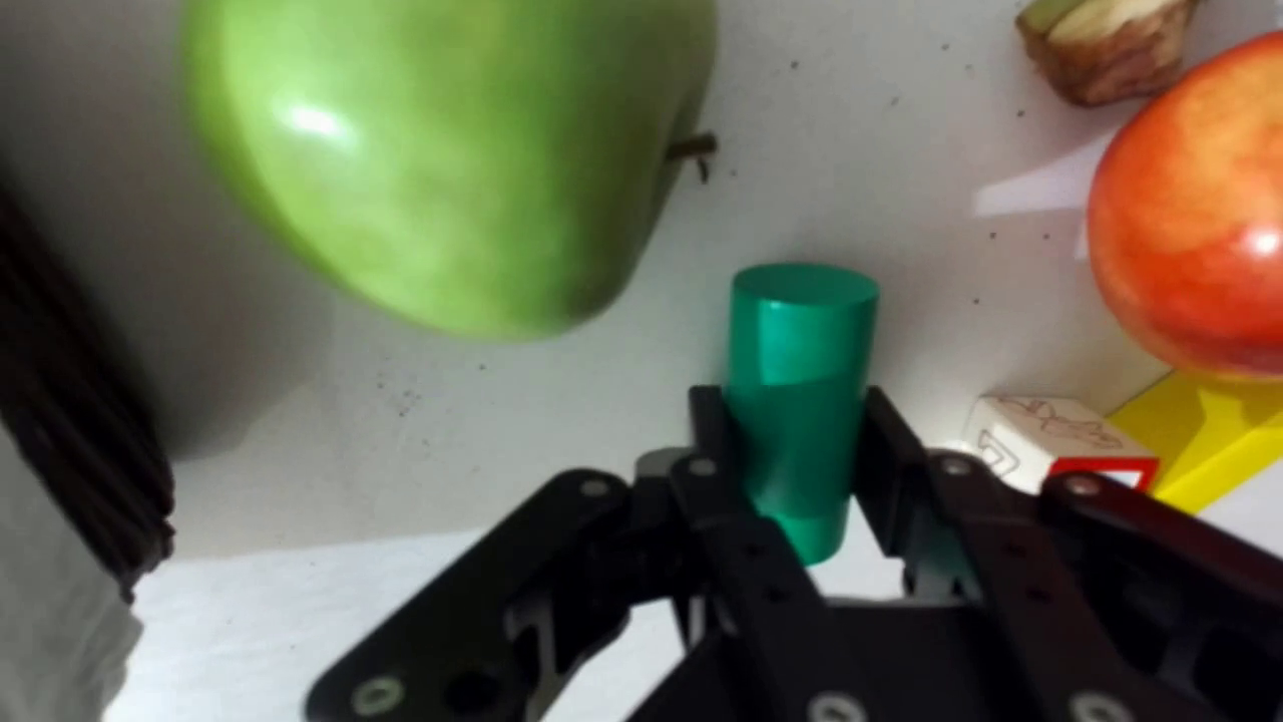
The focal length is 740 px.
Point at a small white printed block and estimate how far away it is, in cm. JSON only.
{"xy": [1052, 441], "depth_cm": 17.6}
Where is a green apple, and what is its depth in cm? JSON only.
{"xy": [450, 149], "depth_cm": 9.8}
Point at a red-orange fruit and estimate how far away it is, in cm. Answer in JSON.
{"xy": [1193, 221], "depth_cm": 13.0}
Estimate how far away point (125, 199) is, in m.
0.139
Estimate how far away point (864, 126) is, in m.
0.157
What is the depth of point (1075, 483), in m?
0.120
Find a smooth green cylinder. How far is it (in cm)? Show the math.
Position in the image: (801, 341)
Endpoints: (725, 401), (859, 421)
Span in the image = sqrt((859 - 725)^2 + (421 - 401)^2) = 135 px
Real span: about 2.7 cm
Distance from the camera = focal length * real span / span in the image = 740 * 2.7 / 135 = 14.8 cm
